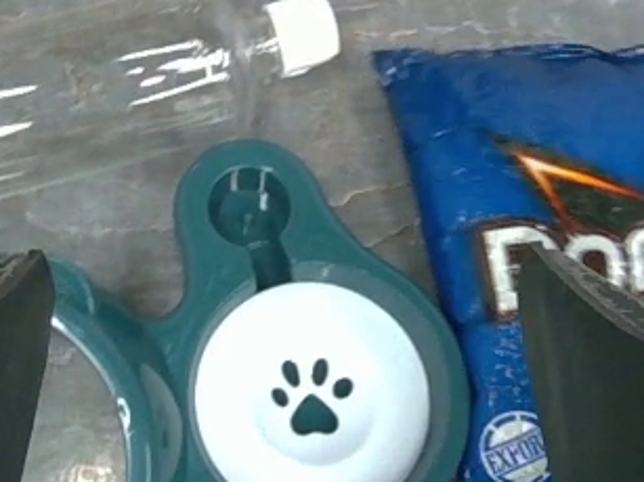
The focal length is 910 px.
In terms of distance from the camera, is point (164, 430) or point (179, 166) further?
point (179, 166)

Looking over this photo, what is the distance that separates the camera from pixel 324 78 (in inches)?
16.53

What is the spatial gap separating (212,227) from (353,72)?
0.373 ft

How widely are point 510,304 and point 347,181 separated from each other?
0.310ft

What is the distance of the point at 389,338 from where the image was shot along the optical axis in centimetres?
36.3

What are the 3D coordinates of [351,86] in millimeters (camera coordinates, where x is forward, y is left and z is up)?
(420, -13, 72)

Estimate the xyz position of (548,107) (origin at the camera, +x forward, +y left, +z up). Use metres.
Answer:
(0.395, -0.099, 0.059)

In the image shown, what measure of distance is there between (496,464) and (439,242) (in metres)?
0.088

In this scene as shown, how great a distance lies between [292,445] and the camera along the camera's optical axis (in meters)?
0.351

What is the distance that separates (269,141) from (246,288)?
84 mm

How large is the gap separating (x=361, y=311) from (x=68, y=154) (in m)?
0.148

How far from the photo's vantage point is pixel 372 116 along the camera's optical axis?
1.366 ft

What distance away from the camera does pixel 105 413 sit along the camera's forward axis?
1.145 feet

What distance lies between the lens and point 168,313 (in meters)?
0.353

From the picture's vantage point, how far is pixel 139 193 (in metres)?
0.395

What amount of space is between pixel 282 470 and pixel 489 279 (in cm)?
10.8

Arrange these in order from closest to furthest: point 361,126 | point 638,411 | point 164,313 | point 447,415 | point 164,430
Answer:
1. point 638,411
2. point 164,430
3. point 447,415
4. point 164,313
5. point 361,126

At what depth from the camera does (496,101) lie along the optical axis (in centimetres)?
39.4

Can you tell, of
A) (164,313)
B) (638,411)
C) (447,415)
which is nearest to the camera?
(638,411)

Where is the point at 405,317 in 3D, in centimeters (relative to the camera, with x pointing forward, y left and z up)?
(36.0, -3.2, -2.9)

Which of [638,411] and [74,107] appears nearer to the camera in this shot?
[638,411]

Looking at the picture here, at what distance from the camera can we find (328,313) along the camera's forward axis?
1.198 feet

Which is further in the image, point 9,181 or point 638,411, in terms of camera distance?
point 9,181
